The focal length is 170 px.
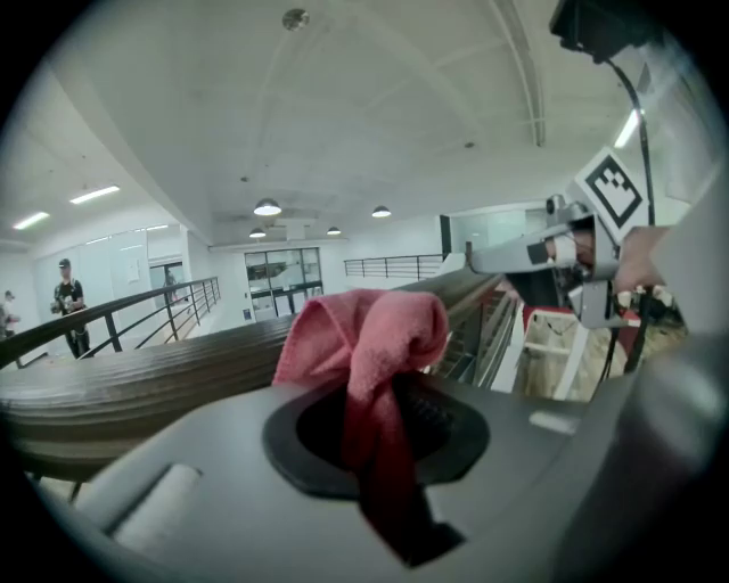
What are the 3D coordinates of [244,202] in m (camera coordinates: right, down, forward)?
(-3.847, -2.537, 4.472)

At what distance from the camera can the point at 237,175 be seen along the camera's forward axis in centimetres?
321.0

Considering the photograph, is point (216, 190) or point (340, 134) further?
point (216, 190)

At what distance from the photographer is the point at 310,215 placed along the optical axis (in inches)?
266.43

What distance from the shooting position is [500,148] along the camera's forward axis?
2.67 metres

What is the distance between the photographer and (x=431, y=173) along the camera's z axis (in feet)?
13.73

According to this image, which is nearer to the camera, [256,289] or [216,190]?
[216,190]

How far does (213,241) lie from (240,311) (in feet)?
9.38

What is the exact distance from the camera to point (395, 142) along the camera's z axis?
319.7cm

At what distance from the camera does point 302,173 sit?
156.95 inches

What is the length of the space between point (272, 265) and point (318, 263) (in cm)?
224.3

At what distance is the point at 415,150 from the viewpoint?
3461mm

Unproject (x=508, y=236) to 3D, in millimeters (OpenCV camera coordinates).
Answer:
(4446, -1413, 4292)

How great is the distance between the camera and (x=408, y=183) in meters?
4.82

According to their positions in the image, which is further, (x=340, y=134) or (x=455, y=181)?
(x=455, y=181)

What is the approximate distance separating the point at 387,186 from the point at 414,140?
7.178 ft

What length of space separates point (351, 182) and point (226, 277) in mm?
5711
